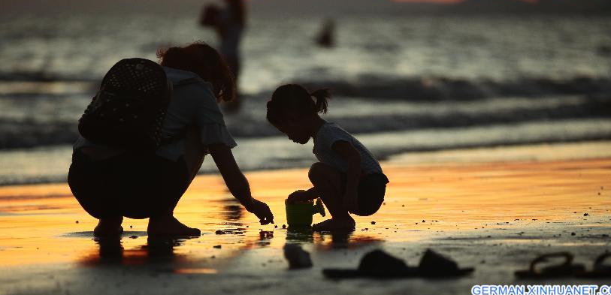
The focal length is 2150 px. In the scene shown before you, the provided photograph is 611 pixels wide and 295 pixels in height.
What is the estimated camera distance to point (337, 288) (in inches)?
339

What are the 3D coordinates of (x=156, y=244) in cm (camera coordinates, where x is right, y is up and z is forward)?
(-81, -53, 1171)

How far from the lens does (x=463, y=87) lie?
59.0m

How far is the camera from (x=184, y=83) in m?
11.8

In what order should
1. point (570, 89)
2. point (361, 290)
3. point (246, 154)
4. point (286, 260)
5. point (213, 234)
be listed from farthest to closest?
point (570, 89) → point (246, 154) → point (213, 234) → point (286, 260) → point (361, 290)

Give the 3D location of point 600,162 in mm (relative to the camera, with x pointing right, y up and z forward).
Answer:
(3147, -160, 22928)

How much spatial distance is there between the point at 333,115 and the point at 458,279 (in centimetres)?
3190

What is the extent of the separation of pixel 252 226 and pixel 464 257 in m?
3.40

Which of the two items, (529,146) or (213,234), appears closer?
(213,234)

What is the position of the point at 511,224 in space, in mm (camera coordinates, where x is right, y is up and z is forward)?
(1247, -464, 13034)

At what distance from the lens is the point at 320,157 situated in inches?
517

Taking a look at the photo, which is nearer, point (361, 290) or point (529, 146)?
point (361, 290)

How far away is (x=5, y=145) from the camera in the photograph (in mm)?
28383

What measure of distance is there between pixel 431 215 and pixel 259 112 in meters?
26.6

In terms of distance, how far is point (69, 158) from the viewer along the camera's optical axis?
25401 mm

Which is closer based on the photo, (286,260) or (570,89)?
(286,260)

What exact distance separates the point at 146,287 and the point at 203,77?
357 centimetres

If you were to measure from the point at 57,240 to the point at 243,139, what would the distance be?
62.3ft

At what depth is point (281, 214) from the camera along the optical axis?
49.1 feet

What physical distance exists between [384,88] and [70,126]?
2763 cm

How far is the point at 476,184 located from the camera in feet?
61.4

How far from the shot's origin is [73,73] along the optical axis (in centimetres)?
6898

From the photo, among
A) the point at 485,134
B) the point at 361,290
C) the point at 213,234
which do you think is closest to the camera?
the point at 361,290
